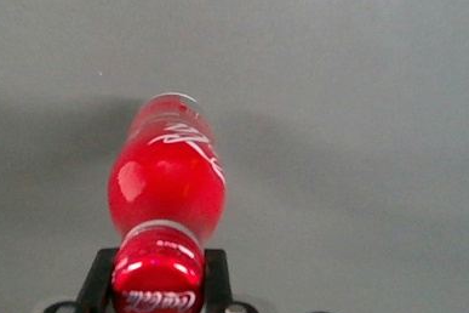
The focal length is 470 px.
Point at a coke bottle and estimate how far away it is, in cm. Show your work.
Location: (167, 181)
Edges: (112, 214), (221, 214)
Size in pixels = 221 - 112 = 109 px
Actual size ≈ 4.3 cm
Distance from the camera = focal length · actual size / size in pixels = 470 · 4.3 / 109 = 18.5 cm
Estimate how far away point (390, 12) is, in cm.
39.6
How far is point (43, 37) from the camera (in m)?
0.390
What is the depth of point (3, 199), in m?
0.417
